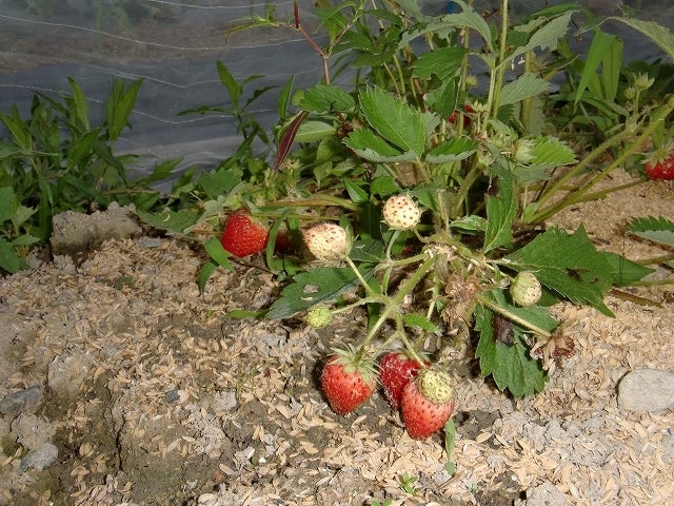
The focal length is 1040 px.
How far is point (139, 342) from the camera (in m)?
0.700
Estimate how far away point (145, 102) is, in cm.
103.9
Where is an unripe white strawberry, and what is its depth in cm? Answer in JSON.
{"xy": [328, 241], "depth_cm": 53.5}
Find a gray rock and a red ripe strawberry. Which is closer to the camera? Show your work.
Gray rock: pixel (92, 229), depth ≈ 82.5 cm
Red ripe strawberry: pixel (427, 403), depth ≈ 53.6 cm
Compare the depths: 53.6 < 82.5
Closer: red ripe strawberry
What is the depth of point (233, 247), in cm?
68.5
